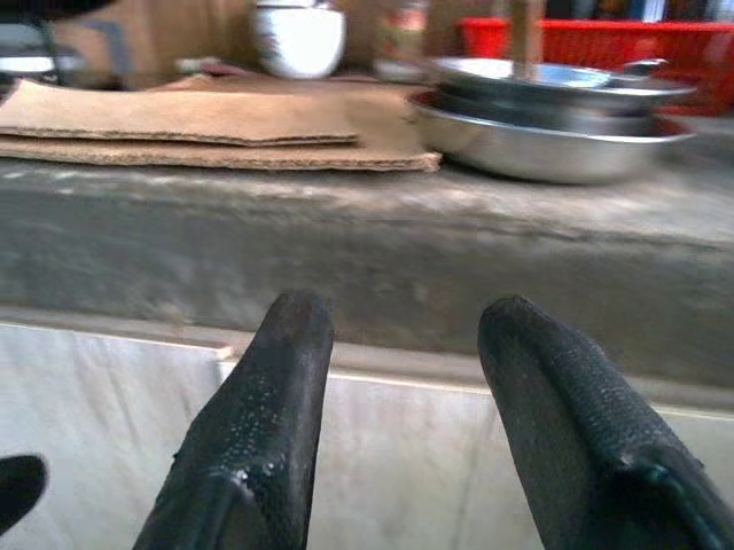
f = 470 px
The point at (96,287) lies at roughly 24.7cm from the camera.
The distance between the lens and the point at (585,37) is 44.1cm.
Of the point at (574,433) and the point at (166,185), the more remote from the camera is the point at (166,185).
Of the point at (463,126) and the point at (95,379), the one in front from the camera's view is the point at (463,126).
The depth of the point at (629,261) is 19.7cm.
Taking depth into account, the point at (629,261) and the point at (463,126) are 10.3cm apart.
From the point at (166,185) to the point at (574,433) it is 21.2cm.
